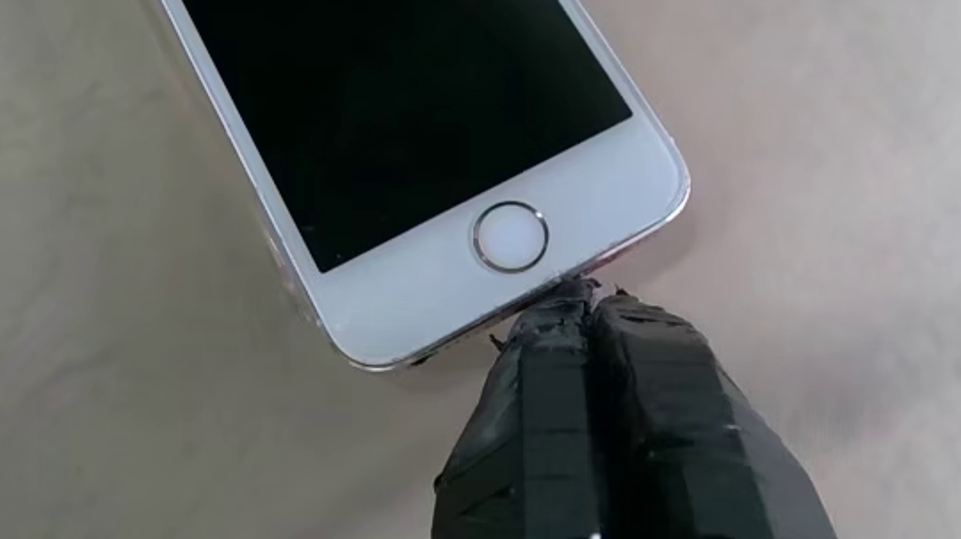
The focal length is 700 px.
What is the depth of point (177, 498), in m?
0.10
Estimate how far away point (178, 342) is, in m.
0.10
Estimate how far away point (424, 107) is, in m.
0.10
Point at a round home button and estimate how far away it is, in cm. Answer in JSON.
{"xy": [511, 233], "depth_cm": 10.0}
